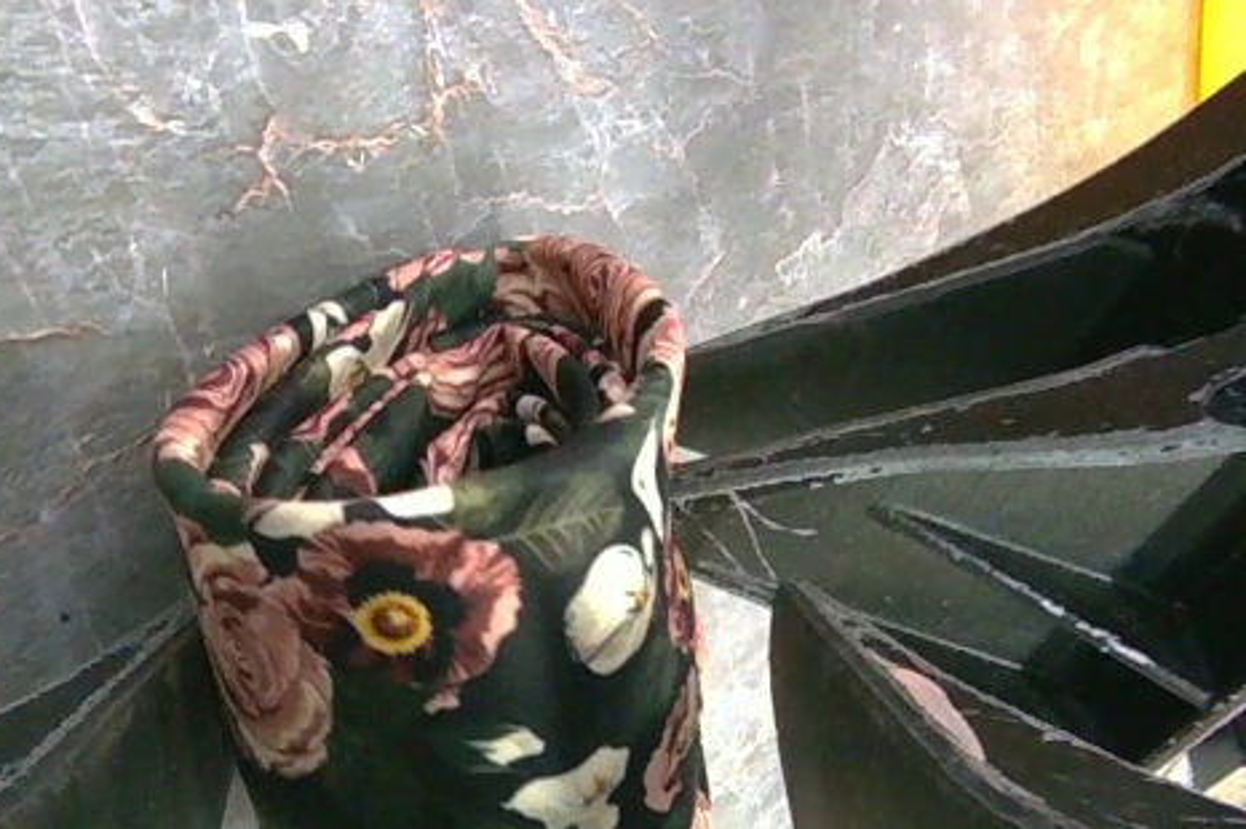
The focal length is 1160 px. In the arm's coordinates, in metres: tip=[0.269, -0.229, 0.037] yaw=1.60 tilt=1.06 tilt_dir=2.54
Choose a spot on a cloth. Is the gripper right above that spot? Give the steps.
Cloth: pixel (415, 455)
Going straight down, the gripper lands at: (500, 615)
Error right in the picture ≈ -0.006 m
Error up in the picture ≈ 0.021 m
Picture right, in the arm's axes = (cos(yaw), sin(yaw)) = (cos(1.60), sin(1.60)) = (-0.029, 1.000)
Picture up, in the arm's axes = (-sin(yaw), cos(yaw)) = (-1.000, -0.029)
Move = error right · picture right + error up · picture up = -0.006 · (-0.029, 1.000) + 0.021 · (-1.000, -0.029) = (-0.021, -0.007) m
Target = tip + move = (0.269, -0.229) + (-0.021, -0.007) = (0.248, -0.236) m
Distance to move = √((-0.021)² + (-0.007)²) = 0.022 m
Lined up (within 0.02 m)? 0.022 ≥ 0.02, so no
